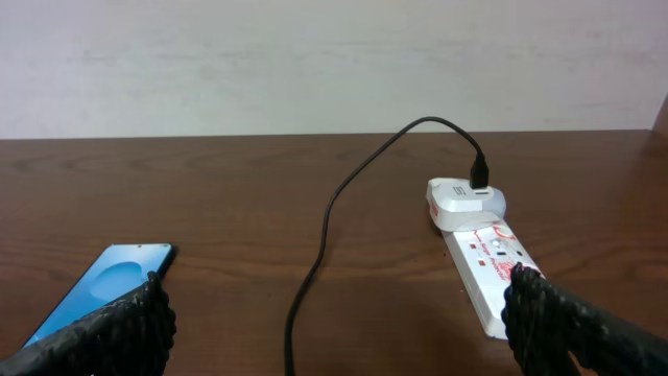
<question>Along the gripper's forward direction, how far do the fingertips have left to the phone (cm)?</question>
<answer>18.4</answer>
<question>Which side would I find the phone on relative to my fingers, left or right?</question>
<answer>left</answer>
